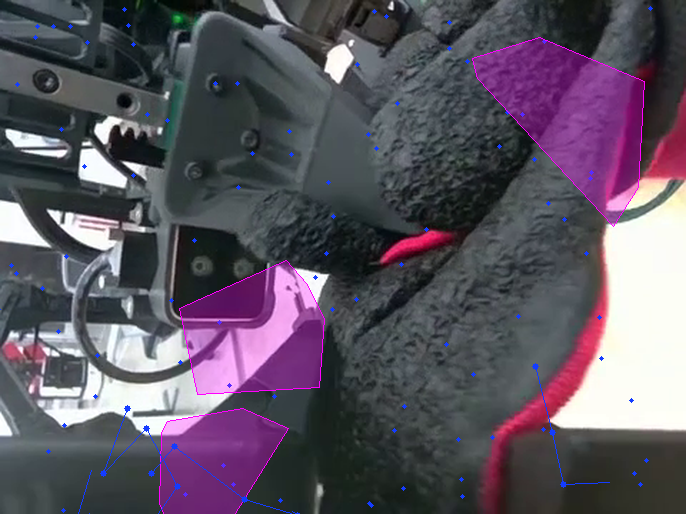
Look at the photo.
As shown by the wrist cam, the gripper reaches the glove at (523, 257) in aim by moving up.
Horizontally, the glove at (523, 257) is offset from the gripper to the right.
